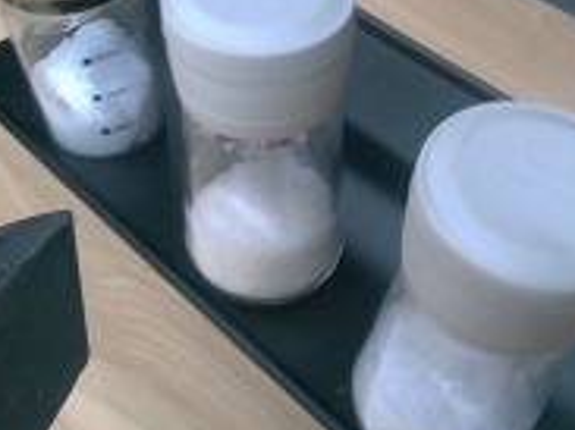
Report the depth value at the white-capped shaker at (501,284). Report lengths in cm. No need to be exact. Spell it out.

fifteen centimetres

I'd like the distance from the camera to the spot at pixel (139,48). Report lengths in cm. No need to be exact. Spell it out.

thirty-one centimetres

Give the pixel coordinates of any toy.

not visible

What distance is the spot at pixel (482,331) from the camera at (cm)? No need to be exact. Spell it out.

sixteen centimetres

